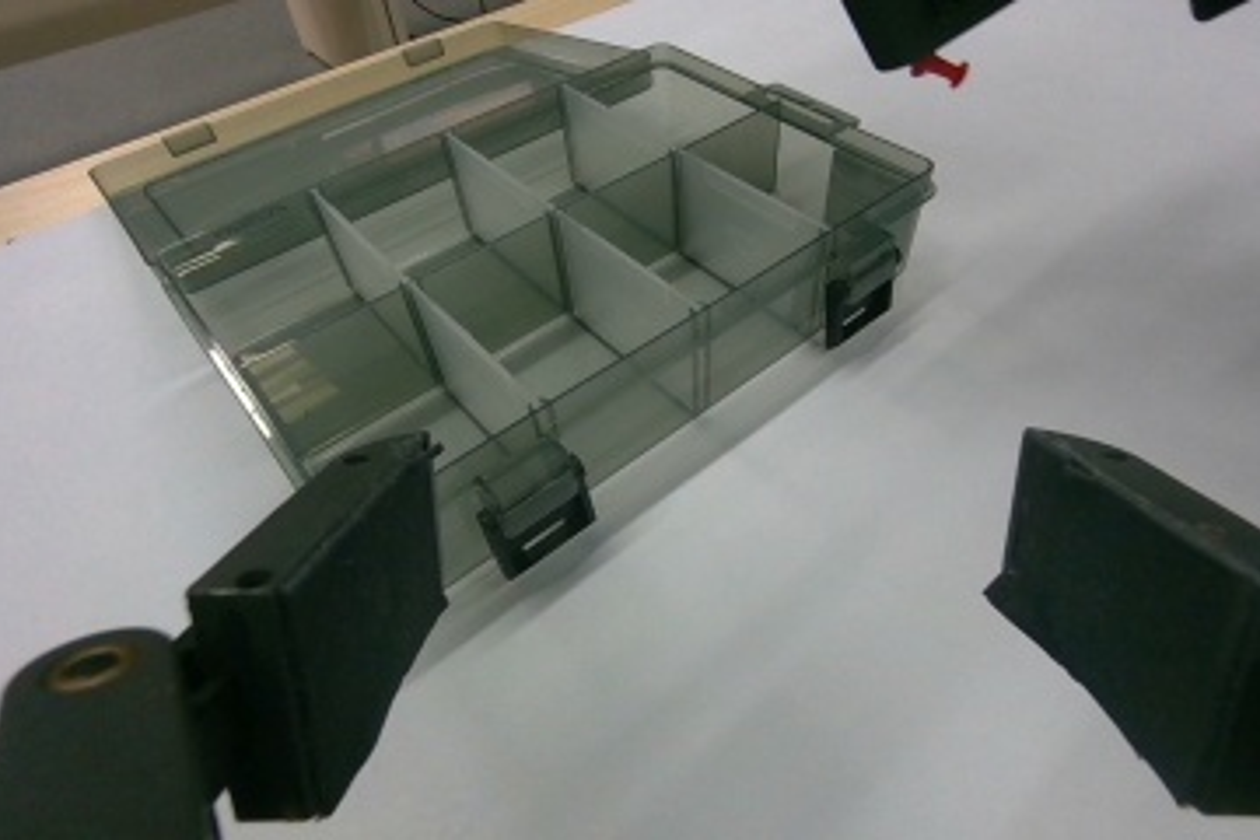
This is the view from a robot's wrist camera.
### A caption banner slides in from one edge of the photo. From which edge, top or bottom, must it come to cover the box latch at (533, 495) before the red pushpin?
bottom

### Rejecting the object shown higher in the frame, which of the box latch or the red pushpin would be chosen?
the box latch

### From the camera's view, to catch the red pushpin before it topples sideways into the box latch, put the support on its left or right side?
left

### If every pixel's x were replaced by width minus x, which side would the red pushpin land on, right or left?
left

